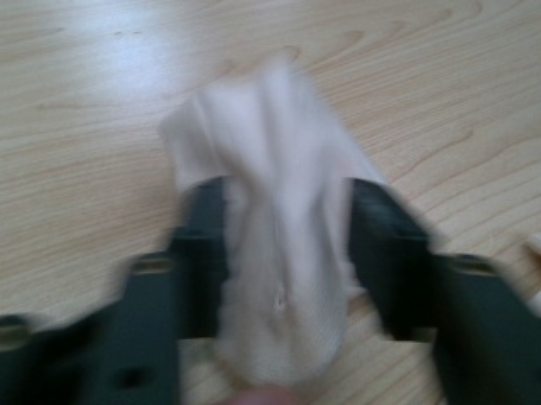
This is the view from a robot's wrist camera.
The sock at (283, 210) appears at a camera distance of 12.6 cm.
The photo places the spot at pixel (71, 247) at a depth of 12.6 cm.
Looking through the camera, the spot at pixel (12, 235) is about 12.5 cm away.
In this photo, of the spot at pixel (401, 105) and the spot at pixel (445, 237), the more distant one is the spot at pixel (401, 105).
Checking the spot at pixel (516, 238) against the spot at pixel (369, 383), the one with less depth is the spot at pixel (369, 383).
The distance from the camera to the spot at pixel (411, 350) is 12.6 cm.
